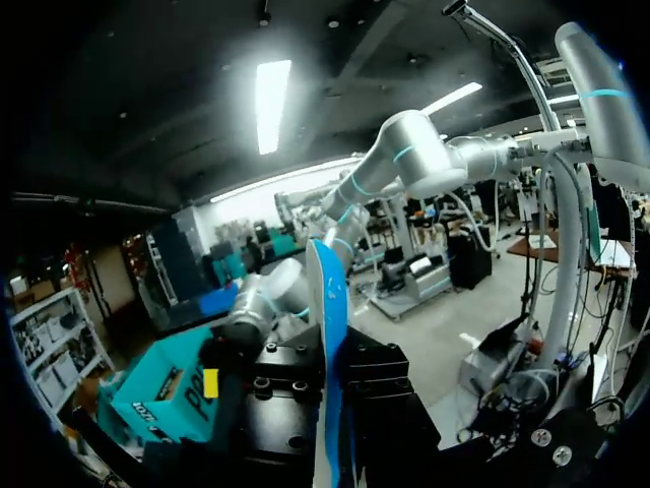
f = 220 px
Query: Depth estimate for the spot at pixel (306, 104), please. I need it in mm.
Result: 2685 millimetres
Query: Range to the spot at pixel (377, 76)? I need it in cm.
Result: 238.2 centimetres
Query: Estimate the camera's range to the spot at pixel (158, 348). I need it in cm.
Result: 58.1 centimetres
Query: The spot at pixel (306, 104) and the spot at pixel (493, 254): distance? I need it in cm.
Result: 343.3 centimetres
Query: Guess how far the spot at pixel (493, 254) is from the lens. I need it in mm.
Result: 2301 millimetres
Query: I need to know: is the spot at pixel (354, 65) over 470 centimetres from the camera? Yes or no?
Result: No
